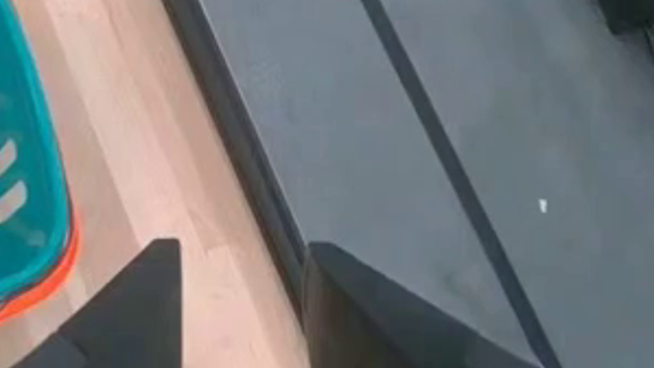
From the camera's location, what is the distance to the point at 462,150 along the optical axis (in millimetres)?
2143

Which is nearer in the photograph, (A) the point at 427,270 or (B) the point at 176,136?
(B) the point at 176,136

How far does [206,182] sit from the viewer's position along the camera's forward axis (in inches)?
20.88

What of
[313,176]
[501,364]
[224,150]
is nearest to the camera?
[501,364]

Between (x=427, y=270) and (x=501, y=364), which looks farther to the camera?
(x=427, y=270)

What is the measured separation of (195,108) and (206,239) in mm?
104

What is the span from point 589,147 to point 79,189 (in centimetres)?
228.1

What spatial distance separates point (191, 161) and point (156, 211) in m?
0.052

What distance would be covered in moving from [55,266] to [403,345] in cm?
31.3

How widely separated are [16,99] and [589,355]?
208.4cm

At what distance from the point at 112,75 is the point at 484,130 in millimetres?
1823

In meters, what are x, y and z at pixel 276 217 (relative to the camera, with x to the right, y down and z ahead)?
(-0.040, 0.025, 0.540)

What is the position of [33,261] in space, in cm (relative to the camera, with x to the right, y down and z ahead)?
(-14.9, 4.0, 34.2)

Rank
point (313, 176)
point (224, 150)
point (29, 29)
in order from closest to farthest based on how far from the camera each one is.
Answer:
1. point (29, 29)
2. point (224, 150)
3. point (313, 176)

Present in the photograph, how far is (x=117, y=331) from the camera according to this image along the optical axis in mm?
71

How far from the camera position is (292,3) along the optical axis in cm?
192.5

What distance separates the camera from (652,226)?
2.593 m

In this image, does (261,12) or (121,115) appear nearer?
(121,115)

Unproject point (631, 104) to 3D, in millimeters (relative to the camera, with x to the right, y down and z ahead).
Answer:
(1039, -285, 2762)

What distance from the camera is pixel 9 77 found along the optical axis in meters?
0.373

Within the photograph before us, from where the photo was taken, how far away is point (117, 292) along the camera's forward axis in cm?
8.2

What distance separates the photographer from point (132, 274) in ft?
0.289

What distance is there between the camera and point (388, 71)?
2065 millimetres
